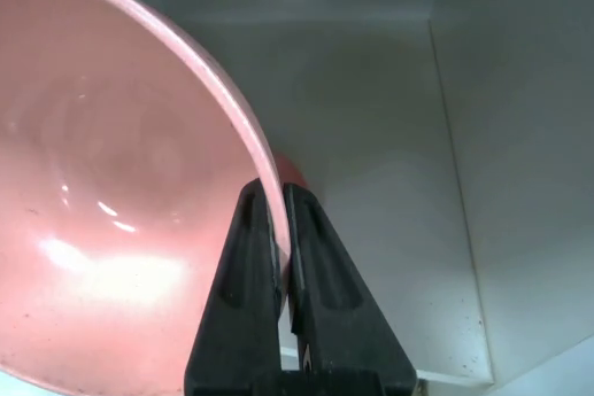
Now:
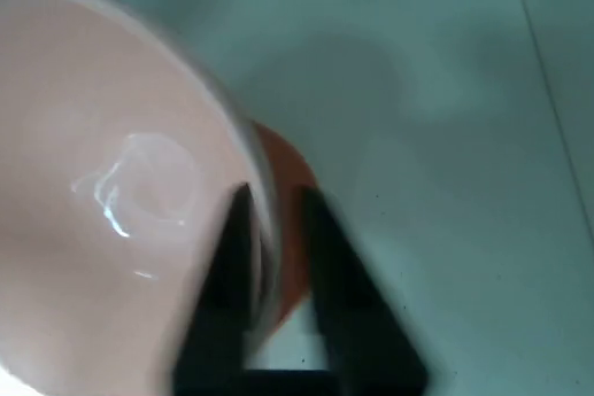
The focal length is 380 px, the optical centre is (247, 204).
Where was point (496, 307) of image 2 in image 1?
[414, 243]
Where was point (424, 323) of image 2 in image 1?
[372, 255]
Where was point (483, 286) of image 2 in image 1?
[406, 233]
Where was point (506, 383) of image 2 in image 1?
[417, 281]
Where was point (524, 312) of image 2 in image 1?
[429, 245]
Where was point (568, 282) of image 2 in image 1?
[454, 227]
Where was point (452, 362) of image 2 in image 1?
[388, 274]
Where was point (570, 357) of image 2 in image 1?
[452, 265]
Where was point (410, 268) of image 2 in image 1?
[364, 227]
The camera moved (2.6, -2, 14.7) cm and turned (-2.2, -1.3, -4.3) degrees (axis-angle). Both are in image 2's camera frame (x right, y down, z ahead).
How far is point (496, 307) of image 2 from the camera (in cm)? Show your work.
Same point in image 1: (414, 243)
Lens distortion: small
With the camera's turn undone = (414, 243) rotated by (2.2, 1.3, 4.3) degrees = (421, 241)
Disparity in x = 421 − 496 = -75 px
Pixels from centre = 421 − 247 = 174 px
Depth = (focal length × move right − pixels from centre × move ahead) / disparity = (380 × 2.6 − 174 × 14.7) / (-75) = (988 − 2557.8) / (-75) = -1569.8 / (-75) = 20.9 cm
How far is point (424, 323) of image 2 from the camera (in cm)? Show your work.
Same point in image 1: (372, 255)
Lens distortion: small
With the camera's turn undone = (372, 255) rotated by (2.2, 1.3, 4.3) degrees = (377, 250)
Disparity in y = 250 − 323 = -73 px
Pixels from centre = 250 − 204 = 46 px
Depth = (focal length × move down − pixels from centre × move ahead) / disparity = (380 × (-2) − 46 × 14.7) / (-73) = (-760 − 676.2) / (-73) = -1436.2 / (-73) = 19.7 cm
